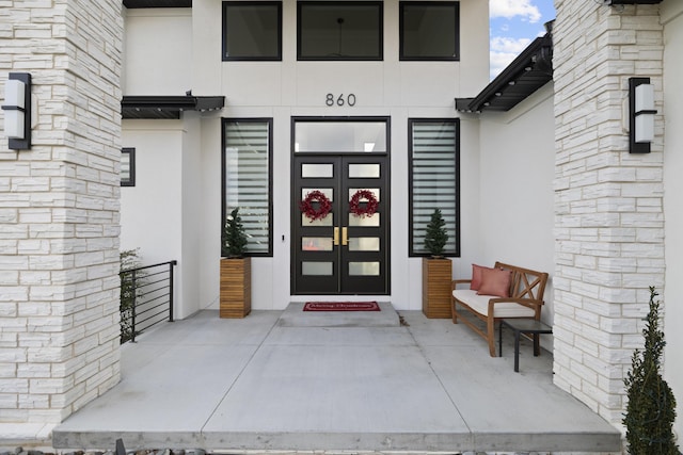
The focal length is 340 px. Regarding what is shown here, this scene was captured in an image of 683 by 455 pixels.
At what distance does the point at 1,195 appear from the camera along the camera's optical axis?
231cm

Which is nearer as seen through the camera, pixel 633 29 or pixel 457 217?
pixel 633 29

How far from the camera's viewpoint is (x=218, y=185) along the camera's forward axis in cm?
559

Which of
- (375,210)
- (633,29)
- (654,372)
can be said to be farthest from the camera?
(375,210)

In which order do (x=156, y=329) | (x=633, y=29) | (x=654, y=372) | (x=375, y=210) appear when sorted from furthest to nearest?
(x=375, y=210)
(x=156, y=329)
(x=633, y=29)
(x=654, y=372)

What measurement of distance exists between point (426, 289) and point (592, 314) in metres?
2.79

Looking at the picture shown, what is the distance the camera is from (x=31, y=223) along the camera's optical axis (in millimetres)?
2305

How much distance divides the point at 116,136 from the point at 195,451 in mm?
2502

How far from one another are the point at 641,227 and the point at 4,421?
178 inches

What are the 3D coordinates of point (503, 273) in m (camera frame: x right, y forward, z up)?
(2.03, 4.26, -0.58)

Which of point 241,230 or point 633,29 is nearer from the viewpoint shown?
point 633,29

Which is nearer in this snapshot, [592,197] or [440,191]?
[592,197]

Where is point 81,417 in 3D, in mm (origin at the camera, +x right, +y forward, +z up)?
(-1802, 2355, -1317)

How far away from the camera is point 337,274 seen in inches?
221

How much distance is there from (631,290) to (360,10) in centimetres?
557

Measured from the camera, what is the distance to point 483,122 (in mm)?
5551

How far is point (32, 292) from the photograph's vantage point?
2297mm

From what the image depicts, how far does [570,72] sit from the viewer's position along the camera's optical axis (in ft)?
8.91

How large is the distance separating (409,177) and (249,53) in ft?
10.9

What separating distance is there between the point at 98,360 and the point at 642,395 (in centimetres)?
364

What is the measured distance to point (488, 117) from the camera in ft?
17.9

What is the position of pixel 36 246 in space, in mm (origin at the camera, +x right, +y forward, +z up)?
(-2060, 2297, -130)

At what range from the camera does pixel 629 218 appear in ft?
7.57
